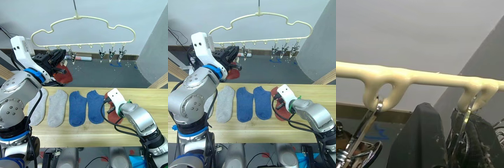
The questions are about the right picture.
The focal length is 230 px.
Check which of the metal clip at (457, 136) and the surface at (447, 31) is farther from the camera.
The surface at (447, 31)
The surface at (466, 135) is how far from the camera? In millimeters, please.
78 mm
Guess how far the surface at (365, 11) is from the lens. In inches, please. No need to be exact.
24 in
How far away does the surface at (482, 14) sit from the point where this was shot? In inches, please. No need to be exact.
27 in
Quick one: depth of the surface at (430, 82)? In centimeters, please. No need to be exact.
8 cm
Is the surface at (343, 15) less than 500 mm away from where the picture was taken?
No
